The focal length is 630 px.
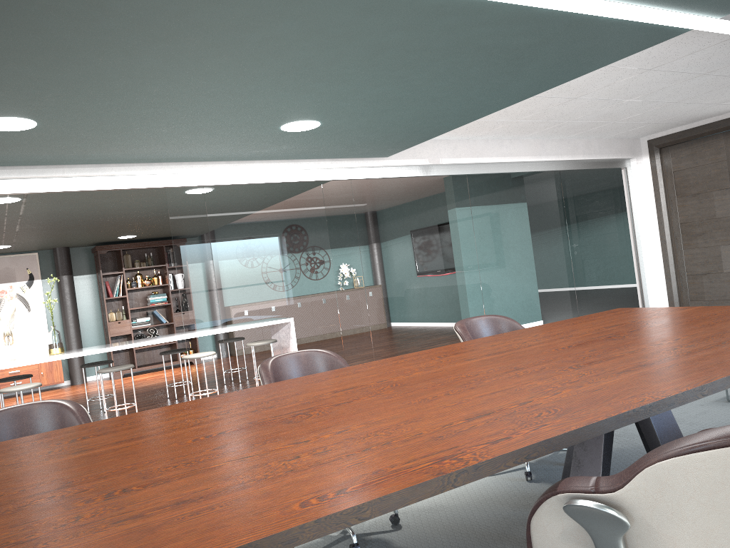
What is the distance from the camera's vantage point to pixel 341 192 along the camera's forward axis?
530 cm

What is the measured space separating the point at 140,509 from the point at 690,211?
276 inches

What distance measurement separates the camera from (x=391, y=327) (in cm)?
546

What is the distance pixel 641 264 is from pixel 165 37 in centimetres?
627

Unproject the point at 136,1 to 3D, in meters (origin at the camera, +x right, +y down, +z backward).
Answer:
(-0.73, -0.87, -2.02)

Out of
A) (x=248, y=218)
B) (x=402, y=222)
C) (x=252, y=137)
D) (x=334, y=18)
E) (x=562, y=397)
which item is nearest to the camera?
(x=562, y=397)

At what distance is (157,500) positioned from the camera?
1.18 meters

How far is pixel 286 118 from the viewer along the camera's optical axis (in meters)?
3.69

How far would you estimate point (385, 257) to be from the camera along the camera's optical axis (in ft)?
18.0

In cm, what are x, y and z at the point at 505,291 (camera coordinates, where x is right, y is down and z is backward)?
(137, 17, -615)

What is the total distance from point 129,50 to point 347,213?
119 inches

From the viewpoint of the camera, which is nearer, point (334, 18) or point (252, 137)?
point (334, 18)

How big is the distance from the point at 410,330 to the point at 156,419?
3.73 metres

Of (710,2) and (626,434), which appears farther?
(626,434)

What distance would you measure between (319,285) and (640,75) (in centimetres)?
283

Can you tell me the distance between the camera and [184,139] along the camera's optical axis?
388 centimetres

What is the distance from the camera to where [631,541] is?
44.1 inches

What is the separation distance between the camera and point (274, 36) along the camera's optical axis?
245cm

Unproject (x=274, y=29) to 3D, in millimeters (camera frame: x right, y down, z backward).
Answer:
(-341, -922, -2388)

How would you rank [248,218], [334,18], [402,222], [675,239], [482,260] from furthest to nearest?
[675,239]
[482,260]
[402,222]
[248,218]
[334,18]

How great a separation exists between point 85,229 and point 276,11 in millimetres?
6182

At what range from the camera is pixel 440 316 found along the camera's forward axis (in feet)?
18.8
